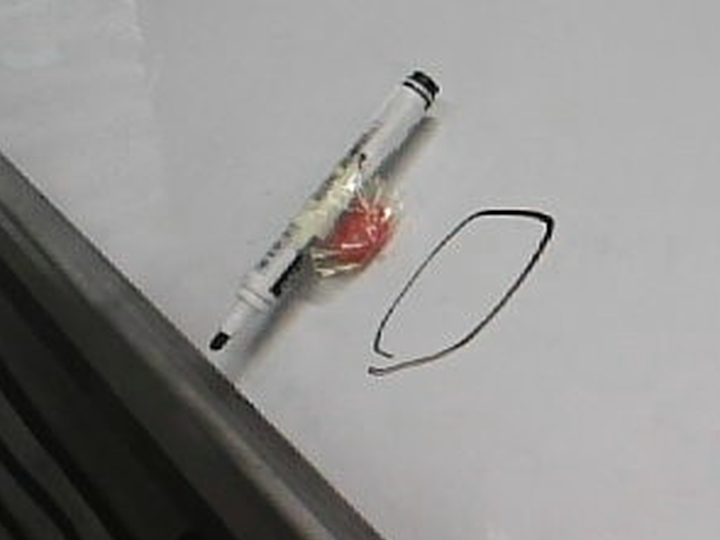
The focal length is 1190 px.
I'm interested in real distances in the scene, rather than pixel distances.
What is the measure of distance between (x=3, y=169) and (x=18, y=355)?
133 mm

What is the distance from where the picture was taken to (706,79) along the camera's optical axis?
0.43 meters

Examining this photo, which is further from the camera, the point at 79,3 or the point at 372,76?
the point at 79,3

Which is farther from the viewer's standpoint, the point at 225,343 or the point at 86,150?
the point at 86,150

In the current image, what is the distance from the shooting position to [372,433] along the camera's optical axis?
1.404ft

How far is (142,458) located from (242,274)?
0.14m

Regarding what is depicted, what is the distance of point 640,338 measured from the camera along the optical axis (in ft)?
1.26

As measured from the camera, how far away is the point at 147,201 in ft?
1.93

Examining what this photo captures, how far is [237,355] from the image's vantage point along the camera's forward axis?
492mm

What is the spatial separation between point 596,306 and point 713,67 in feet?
0.34

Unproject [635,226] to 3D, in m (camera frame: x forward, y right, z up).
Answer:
(0.411, 0.096, 0.016)

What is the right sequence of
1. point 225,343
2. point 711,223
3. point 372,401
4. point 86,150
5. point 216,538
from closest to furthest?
1. point 711,223
2. point 372,401
3. point 225,343
4. point 216,538
5. point 86,150

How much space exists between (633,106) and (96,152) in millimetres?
306

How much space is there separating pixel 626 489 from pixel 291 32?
12.77 inches

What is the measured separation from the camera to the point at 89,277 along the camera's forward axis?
57.4 centimetres

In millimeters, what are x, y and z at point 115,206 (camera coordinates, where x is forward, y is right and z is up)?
(601, -117, 30)

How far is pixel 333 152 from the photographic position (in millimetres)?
530

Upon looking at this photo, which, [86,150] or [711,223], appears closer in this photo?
[711,223]

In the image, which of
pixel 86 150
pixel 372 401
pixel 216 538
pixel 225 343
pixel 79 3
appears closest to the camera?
pixel 372 401

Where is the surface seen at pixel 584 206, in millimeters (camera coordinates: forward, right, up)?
(429, 81, 23)

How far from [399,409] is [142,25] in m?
0.34

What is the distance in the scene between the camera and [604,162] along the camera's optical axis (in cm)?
43.6

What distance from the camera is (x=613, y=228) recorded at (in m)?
0.42
